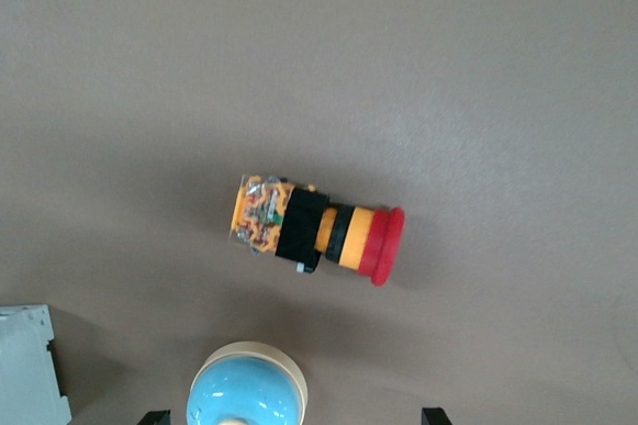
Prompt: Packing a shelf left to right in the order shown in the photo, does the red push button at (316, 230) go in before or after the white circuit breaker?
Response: After.

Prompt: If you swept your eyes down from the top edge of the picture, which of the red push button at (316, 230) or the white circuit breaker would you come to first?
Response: The red push button.

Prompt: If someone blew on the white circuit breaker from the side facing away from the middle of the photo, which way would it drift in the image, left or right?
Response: Right.

